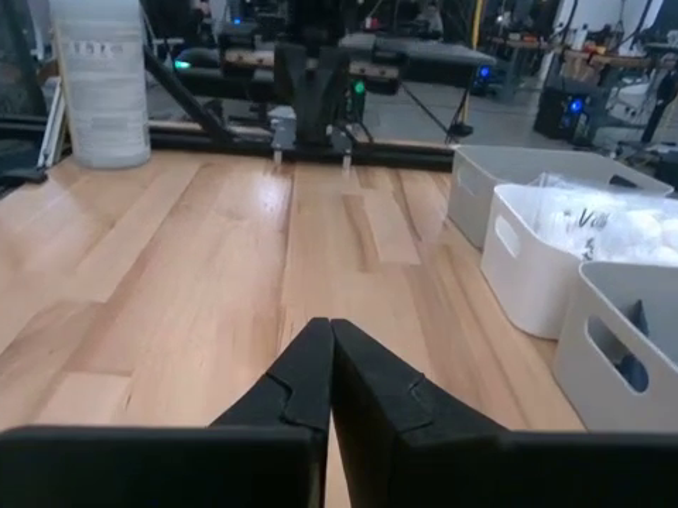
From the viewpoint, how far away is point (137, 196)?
534 millimetres

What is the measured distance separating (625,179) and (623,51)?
512.5cm

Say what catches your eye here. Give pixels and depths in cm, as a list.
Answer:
- packets (636, 225): 42.0 cm

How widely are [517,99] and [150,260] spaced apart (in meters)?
6.048

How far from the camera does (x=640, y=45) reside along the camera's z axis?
4.575 meters

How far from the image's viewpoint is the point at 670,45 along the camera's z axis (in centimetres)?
434.6

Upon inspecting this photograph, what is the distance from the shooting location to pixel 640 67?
4580 mm

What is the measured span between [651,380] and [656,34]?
5376 millimetres

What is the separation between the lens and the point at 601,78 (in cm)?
485.9

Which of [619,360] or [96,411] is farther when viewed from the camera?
[619,360]

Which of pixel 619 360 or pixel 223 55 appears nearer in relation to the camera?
pixel 619 360

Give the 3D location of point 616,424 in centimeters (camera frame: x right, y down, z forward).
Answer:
(15.7, 9.7, 27.5)

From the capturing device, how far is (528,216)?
45.0cm

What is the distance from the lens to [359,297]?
399mm

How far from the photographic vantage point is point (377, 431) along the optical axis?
0.221 ft

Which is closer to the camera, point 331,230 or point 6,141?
point 331,230

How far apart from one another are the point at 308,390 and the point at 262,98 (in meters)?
0.459

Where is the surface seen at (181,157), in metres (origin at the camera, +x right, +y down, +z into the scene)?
(-0.241, -0.148, 0.679)
